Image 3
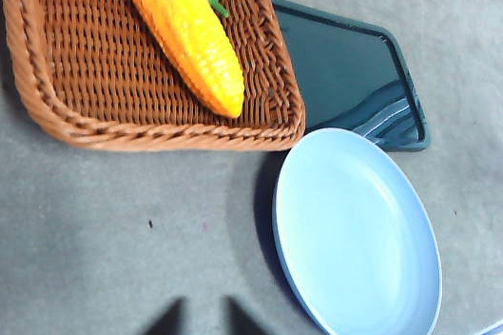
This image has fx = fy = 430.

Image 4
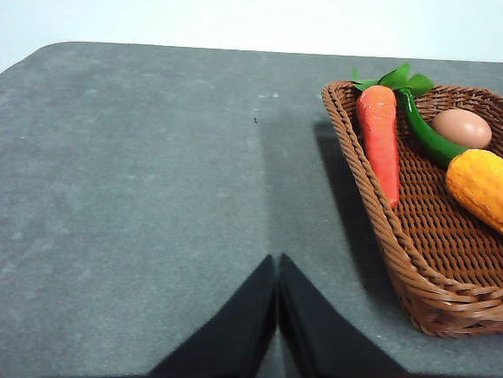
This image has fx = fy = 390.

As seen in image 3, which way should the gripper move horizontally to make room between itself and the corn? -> right
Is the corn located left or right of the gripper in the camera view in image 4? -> right
